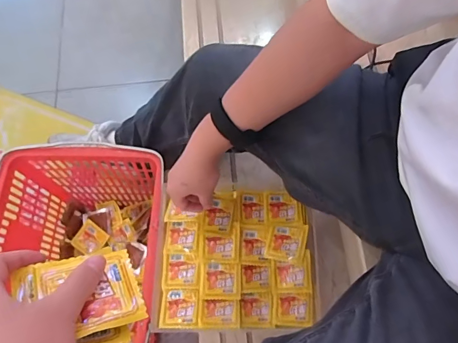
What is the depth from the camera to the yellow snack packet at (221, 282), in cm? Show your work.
Opposite edges: (201, 280), (240, 280)
Physical size parallel to the image plane ≈ 6.6 cm
Size in pixels = 240 − 201 = 39 px
Focal length ≈ 370 px
Distance from the camera = focal length × physical size ÷ size in pixels = 370 × 6.6 ÷ 39 = 62.6 cm
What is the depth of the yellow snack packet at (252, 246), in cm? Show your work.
Opposite edges: (254, 225), (254, 261)
Physical size parallel to the image plane ≈ 6.4 cm
Size in pixels = 261 − 225 = 36 px
Distance from the camera = focal length × physical size ÷ size in pixels = 370 × 6.4 ÷ 36 = 65.8 cm
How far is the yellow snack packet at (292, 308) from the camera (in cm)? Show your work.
Opposite edges: (275, 310), (314, 310)
Physical size parallel to the image plane ≈ 6.6 cm
Size in pixels = 314 − 275 = 39 px
Distance from the camera = focal length × physical size ÷ size in pixels = 370 × 6.6 ÷ 39 = 62.6 cm
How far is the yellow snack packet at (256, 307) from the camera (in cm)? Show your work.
Opposite edges: (257, 291), (257, 328)
Physical size parallel to the image plane ≈ 6.2 cm
Size in pixels = 328 − 291 = 37 px
Distance from the camera = focal length × physical size ÷ size in pixels = 370 × 6.2 ÷ 37 = 62.0 cm
